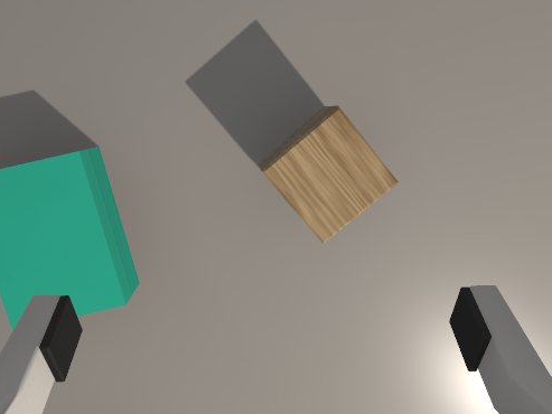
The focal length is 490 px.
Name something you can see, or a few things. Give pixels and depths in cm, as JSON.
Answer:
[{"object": "block", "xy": [327, 172], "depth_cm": 21.2}]

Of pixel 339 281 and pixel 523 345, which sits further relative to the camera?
pixel 339 281

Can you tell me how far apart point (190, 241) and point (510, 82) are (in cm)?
18.7

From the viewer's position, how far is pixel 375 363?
0.917ft

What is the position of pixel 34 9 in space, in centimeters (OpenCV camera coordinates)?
(-11.6, -9.5, 23.3)

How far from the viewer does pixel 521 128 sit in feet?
0.845

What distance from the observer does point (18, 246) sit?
8.83 inches

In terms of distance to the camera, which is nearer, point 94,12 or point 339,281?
point 94,12

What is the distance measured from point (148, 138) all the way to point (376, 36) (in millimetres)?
127

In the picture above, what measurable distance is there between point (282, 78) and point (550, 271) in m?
0.184

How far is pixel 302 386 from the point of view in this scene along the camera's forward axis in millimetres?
280

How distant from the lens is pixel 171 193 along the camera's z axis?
25.4 cm

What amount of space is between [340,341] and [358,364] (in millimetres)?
18

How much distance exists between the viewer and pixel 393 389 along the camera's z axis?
283 mm

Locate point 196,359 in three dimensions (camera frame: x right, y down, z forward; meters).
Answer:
(-0.045, 0.086, 0.273)

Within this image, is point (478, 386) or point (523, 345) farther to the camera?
point (478, 386)

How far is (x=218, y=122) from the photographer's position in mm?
248

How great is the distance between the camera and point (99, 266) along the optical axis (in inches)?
8.99
